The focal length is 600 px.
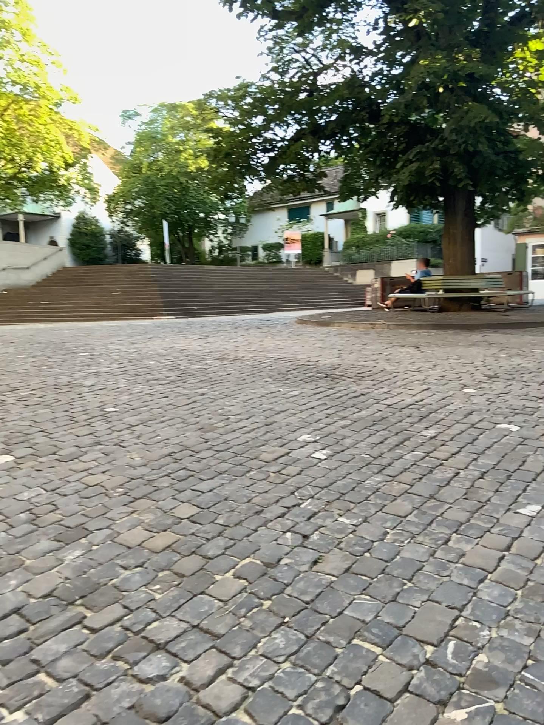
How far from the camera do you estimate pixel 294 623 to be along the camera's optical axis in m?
2.14

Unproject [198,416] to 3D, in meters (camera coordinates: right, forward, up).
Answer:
(-0.59, 4.88, -0.50)

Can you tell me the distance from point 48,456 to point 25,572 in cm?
153

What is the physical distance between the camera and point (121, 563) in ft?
8.51

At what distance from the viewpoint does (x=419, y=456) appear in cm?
382

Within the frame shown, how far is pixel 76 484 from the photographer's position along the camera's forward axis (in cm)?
348

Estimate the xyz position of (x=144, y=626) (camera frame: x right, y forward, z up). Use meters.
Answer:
(-0.45, 2.16, -0.97)

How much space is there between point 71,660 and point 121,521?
1016 millimetres

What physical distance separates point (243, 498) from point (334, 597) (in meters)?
1.04

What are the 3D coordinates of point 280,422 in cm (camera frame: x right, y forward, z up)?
(7, 466, -52)

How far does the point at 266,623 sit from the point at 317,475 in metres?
1.45

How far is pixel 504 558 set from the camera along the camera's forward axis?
99.7 inches

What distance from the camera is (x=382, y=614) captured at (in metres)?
2.17

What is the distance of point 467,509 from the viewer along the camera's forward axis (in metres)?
3.02

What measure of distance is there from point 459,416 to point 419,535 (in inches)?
83.8

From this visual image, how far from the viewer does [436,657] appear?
1947 millimetres

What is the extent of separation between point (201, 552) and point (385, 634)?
93 centimetres

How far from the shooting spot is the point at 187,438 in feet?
14.1
